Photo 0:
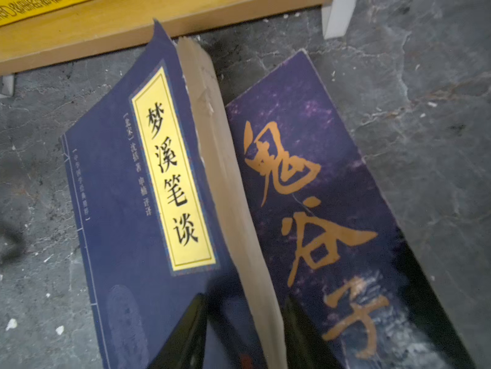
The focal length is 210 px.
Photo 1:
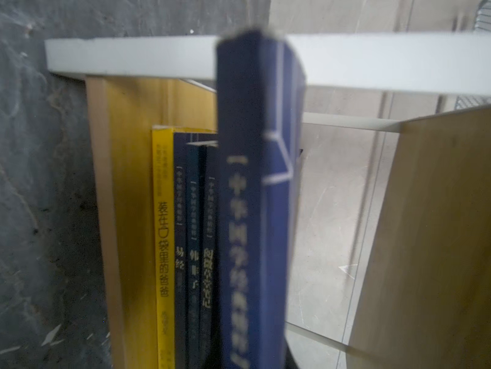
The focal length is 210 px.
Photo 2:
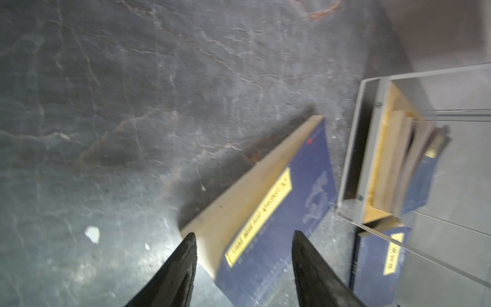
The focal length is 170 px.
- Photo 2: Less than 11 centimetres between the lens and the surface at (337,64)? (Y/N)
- N
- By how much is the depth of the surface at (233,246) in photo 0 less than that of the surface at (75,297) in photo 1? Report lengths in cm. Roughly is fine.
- 3 centimetres
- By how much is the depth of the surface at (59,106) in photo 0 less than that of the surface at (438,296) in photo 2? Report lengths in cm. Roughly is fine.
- 45 centimetres
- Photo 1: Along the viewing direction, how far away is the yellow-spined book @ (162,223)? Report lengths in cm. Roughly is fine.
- ~12 centimetres
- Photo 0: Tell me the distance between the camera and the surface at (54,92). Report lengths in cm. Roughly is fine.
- ~18 centimetres
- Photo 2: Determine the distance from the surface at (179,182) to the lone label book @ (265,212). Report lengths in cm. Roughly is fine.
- ~8 centimetres
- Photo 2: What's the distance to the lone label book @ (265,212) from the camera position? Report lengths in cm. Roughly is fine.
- ~16 centimetres
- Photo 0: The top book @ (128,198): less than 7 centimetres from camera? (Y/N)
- N
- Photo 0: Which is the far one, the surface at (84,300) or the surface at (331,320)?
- The surface at (84,300)
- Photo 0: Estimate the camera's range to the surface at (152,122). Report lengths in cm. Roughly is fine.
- ~11 centimetres
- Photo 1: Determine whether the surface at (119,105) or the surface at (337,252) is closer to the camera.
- The surface at (119,105)
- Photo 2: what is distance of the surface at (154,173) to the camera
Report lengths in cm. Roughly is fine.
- ~12 centimetres
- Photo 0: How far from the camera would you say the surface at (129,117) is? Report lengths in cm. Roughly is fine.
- ~12 centimetres
